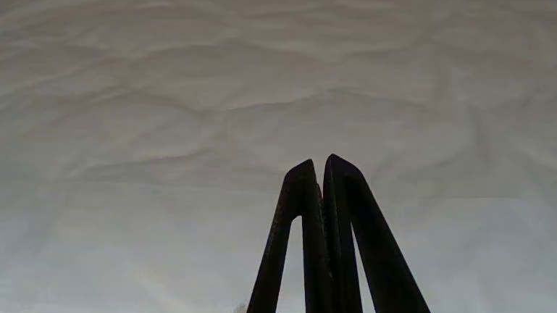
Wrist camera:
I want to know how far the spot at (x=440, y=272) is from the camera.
39.9 cm

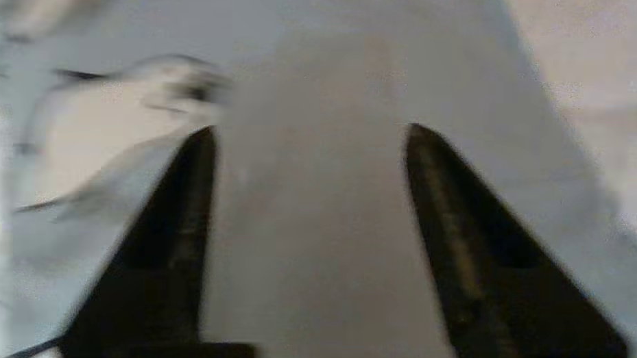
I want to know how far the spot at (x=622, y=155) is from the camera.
37.4 cm

